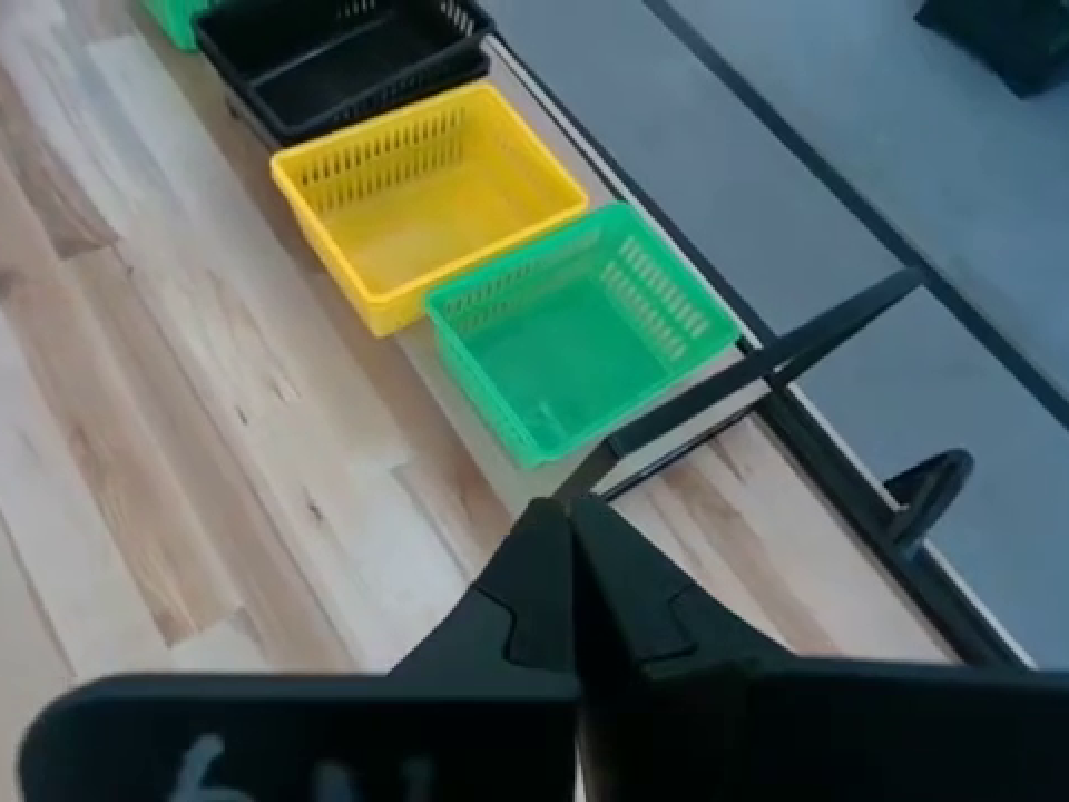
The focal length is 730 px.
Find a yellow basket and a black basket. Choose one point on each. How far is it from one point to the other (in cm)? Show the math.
Yellow basket: at (433, 186), depth ≈ 49.4 cm
Black basket: at (324, 63), depth ≈ 50.6 cm
Offset in the image plane ≈ 11.9 cm
Depth offset = 50.6 - 49.4 = 1.2 cm
Distance = √(offset in the image plane² + depth offset²) = √(11.9² + 1.2²) = 12.0 cm
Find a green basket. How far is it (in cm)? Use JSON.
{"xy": [580, 324], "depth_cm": 47.5}
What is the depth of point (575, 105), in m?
1.877
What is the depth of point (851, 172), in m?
1.964
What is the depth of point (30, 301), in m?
0.457
